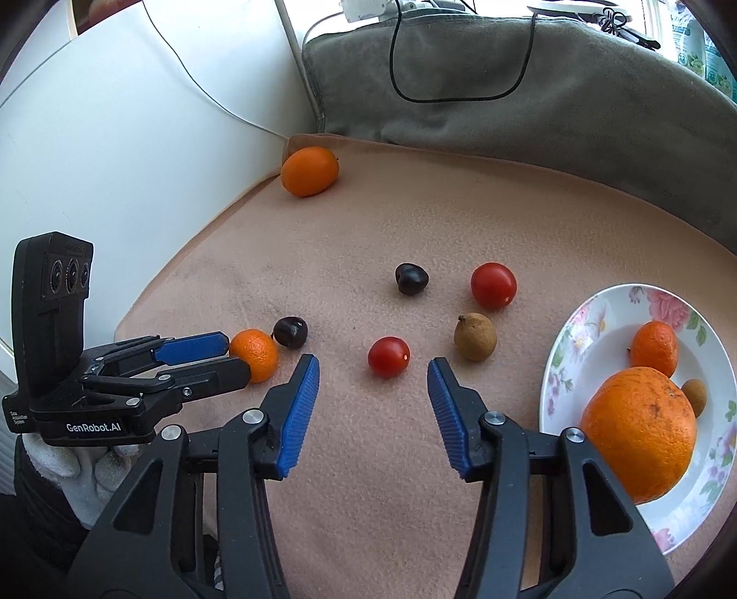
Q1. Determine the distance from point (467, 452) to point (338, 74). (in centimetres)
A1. 45.6 centimetres

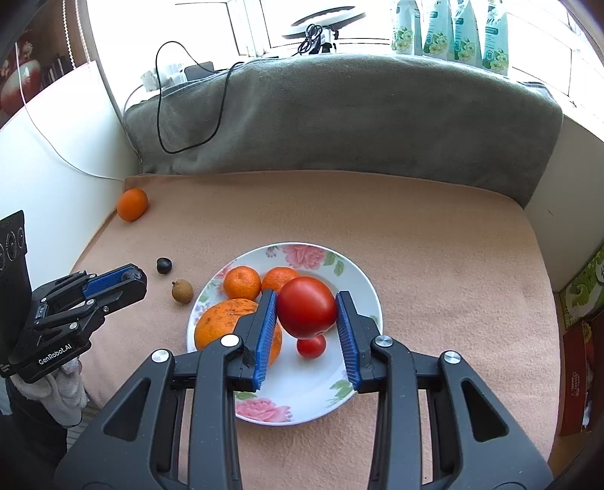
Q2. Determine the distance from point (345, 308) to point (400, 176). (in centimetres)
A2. 28.0 centimetres

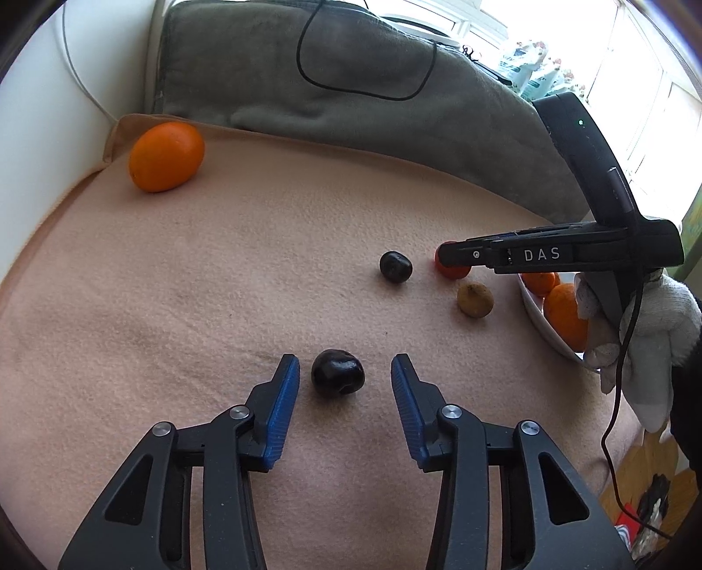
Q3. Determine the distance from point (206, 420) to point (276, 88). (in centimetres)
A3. 33.4 centimetres

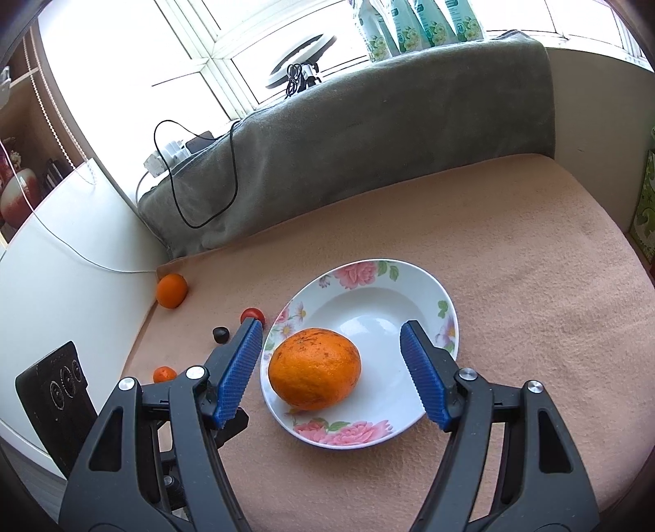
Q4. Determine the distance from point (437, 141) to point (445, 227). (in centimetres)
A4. 12.9 centimetres

